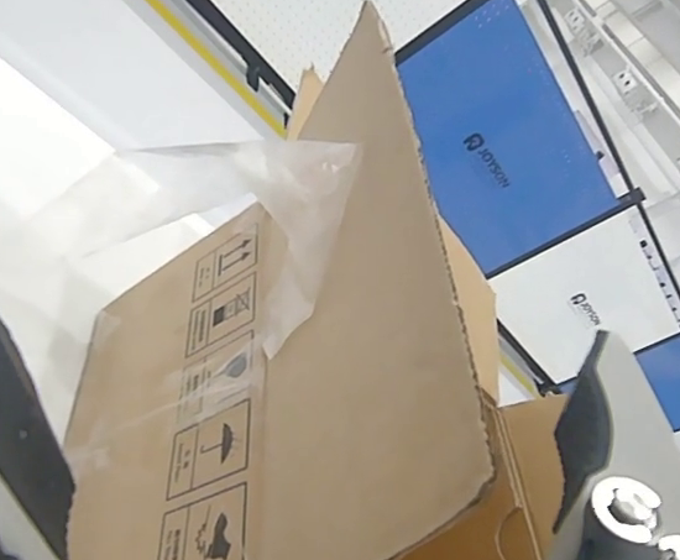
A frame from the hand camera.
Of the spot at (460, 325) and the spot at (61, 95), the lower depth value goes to the spot at (460, 325).
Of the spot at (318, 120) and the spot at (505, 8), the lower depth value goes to the spot at (318, 120).
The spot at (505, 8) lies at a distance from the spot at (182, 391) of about 249 centimetres.
